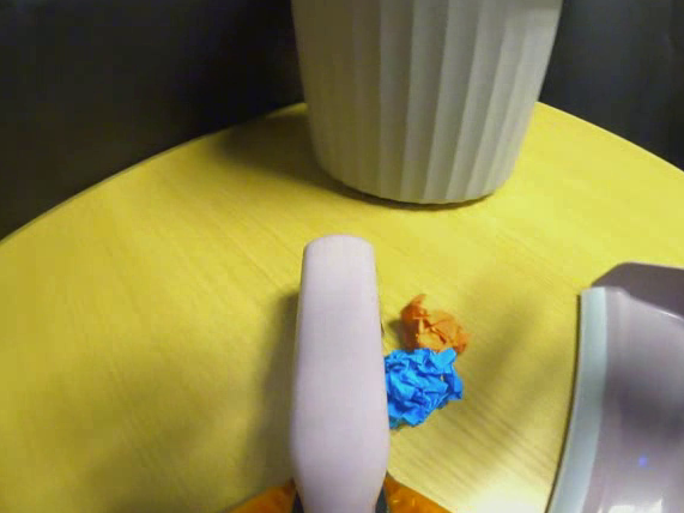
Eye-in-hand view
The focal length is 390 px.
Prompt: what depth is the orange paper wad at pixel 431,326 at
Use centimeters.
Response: About 18.5 centimeters.

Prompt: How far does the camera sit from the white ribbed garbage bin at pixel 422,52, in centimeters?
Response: About 18.6 centimeters.

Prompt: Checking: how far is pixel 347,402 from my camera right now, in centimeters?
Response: About 11.3 centimeters.

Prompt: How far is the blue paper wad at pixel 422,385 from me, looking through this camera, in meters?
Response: About 0.157 meters.

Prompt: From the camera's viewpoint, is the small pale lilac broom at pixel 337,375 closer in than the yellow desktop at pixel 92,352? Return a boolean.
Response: True

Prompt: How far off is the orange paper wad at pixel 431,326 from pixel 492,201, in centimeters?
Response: About 16.1 centimeters.

